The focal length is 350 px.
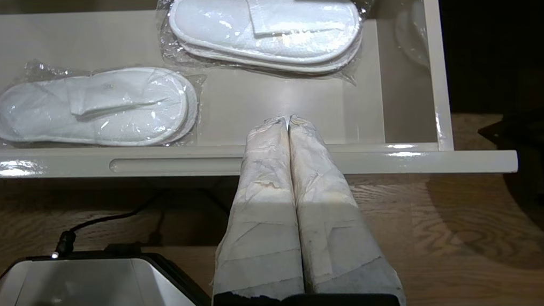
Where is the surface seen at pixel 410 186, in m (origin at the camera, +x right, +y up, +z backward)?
(0.343, -0.083, -0.875)

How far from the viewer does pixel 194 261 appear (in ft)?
2.744

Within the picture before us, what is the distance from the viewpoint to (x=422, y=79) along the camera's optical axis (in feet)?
1.237

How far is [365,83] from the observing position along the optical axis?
0.504 metres

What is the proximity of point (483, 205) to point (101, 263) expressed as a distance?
86.9 centimetres

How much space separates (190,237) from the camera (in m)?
0.845

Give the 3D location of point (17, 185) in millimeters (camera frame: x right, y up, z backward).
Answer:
(-659, -83, -860)

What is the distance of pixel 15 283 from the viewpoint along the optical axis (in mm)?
579

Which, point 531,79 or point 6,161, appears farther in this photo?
point 531,79

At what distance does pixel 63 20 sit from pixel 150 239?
532 mm

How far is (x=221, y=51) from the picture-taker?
487mm

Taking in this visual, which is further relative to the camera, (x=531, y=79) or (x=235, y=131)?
(x=531, y=79)

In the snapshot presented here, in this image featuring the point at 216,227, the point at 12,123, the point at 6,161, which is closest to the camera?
the point at 6,161

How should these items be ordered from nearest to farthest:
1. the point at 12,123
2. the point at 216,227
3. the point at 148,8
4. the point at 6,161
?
1. the point at 6,161
2. the point at 12,123
3. the point at 148,8
4. the point at 216,227

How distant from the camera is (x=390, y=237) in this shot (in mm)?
856

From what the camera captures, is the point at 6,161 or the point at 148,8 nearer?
the point at 6,161

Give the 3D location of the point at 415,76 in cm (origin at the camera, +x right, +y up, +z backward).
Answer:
(16.1, 8.6, -39.5)

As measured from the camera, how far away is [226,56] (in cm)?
48.9

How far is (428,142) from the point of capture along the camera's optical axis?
1.173 feet

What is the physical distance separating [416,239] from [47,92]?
824mm

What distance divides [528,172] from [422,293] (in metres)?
0.406

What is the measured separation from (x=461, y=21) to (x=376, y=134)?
66.0cm

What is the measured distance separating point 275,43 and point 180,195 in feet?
1.708
